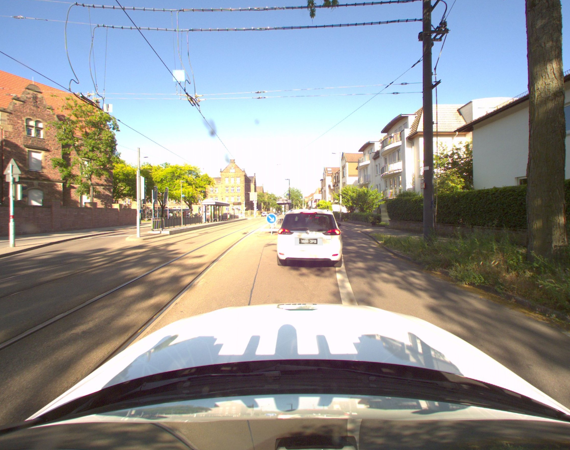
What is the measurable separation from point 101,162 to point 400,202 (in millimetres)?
37236

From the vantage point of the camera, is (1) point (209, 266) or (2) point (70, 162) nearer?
(1) point (209, 266)

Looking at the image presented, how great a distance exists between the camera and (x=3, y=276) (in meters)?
6.79

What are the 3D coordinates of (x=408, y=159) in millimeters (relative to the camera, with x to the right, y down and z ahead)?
(12509, -6536, 23876)

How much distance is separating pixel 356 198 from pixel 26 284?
93.0ft

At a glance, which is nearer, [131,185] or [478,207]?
[478,207]

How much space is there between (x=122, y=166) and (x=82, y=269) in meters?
59.6

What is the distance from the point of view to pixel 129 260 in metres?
8.54

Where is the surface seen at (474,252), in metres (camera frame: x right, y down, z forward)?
(4.50, 0.63, 5.69)

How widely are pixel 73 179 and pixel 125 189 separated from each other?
3898cm

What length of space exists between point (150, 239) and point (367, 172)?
29807mm

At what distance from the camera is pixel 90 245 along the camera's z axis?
12.8 m

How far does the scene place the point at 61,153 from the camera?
30.9 m

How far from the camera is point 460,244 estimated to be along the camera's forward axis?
572cm

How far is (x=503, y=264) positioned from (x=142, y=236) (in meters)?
17.0

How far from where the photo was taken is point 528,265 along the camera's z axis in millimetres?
4514

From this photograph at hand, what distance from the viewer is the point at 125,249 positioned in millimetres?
11464

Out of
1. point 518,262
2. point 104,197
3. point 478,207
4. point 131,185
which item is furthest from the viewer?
point 131,185

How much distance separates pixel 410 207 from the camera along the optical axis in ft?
50.1

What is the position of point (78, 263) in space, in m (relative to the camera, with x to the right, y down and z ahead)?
(-6.77, 1.23, 8.42)

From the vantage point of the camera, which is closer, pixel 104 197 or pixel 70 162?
pixel 70 162

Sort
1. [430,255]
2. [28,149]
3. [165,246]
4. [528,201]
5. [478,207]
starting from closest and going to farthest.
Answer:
[528,201]
[430,255]
[478,207]
[165,246]
[28,149]

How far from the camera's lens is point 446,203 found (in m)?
11.9
